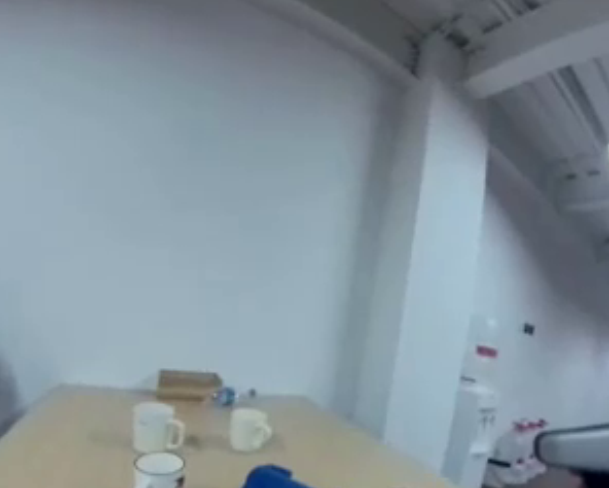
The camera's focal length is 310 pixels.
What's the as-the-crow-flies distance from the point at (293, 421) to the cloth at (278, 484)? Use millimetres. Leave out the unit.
555
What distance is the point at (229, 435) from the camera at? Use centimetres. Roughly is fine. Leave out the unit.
72
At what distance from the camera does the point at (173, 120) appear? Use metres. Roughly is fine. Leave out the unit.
1.26
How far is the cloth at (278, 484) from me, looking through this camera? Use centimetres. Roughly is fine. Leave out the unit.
40
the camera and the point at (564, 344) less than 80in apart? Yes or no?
no
